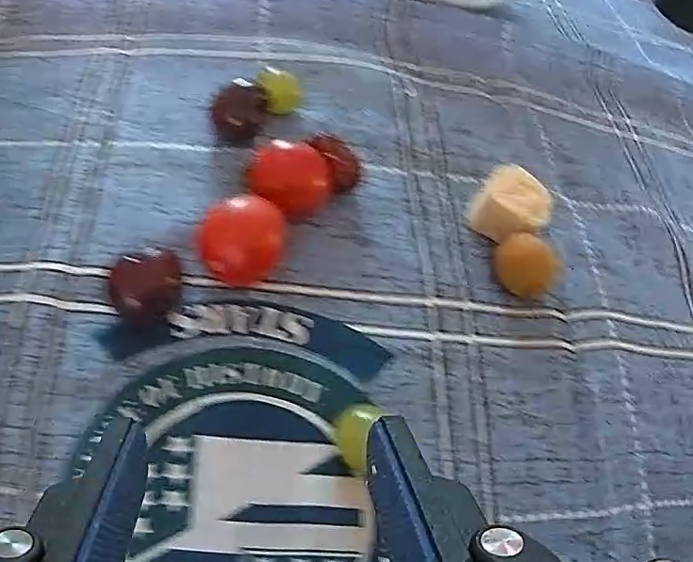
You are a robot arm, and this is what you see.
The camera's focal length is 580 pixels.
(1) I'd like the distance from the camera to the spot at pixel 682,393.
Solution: In camera coordinates, the spot at pixel 682,393 has a depth of 23.9 centimetres.
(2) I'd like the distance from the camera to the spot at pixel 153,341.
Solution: In camera coordinates, the spot at pixel 153,341 has a depth of 19.7 centimetres.
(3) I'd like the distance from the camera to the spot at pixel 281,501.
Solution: In camera coordinates, the spot at pixel 281,501 has a depth of 17.8 centimetres.
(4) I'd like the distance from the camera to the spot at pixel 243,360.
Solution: In camera coordinates, the spot at pixel 243,360 has a depth of 20.2 centimetres.
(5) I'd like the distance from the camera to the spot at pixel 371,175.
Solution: In camera coordinates, the spot at pixel 371,175 has a depth of 26.5 centimetres.
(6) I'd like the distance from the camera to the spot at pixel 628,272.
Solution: In camera coordinates, the spot at pixel 628,272 has a depth of 27.1 centimetres.
